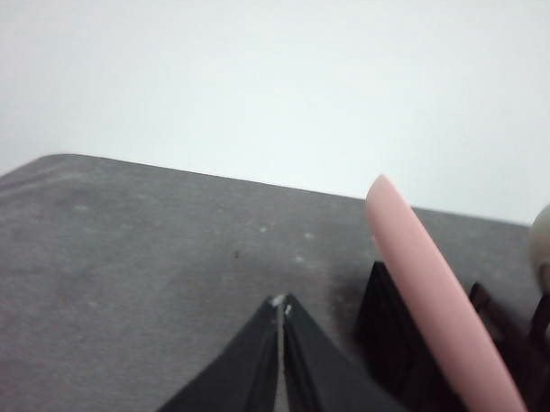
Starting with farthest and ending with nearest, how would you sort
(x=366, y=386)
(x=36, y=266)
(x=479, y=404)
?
(x=36, y=266) > (x=479, y=404) > (x=366, y=386)

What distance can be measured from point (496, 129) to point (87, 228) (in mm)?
653

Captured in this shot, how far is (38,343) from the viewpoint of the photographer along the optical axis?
1.021ft

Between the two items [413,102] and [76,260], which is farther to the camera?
[413,102]

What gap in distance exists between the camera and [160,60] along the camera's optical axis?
67.0cm

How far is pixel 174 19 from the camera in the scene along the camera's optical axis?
64.6 cm

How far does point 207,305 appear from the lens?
388mm

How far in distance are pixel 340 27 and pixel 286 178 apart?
26.2cm

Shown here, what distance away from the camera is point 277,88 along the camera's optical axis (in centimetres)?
68.1

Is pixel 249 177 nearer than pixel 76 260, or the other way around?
pixel 76 260

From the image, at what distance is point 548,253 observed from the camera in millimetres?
317

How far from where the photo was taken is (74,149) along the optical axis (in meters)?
0.728

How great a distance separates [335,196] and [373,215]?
479 mm

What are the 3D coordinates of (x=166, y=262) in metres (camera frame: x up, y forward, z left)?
(-0.062, 0.448, 0.118)

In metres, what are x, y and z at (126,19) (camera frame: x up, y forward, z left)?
(0.291, 0.648, 0.231)

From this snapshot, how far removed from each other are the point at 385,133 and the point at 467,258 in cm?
24.7

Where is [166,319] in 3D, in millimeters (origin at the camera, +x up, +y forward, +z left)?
(-100, 360, 95)

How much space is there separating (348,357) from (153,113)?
52.6 centimetres

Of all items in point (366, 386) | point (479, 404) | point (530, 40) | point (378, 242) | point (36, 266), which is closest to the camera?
point (366, 386)

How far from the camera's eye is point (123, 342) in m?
0.327

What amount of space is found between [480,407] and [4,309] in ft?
1.162

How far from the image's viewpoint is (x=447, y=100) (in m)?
0.681

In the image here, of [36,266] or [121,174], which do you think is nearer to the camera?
[36,266]
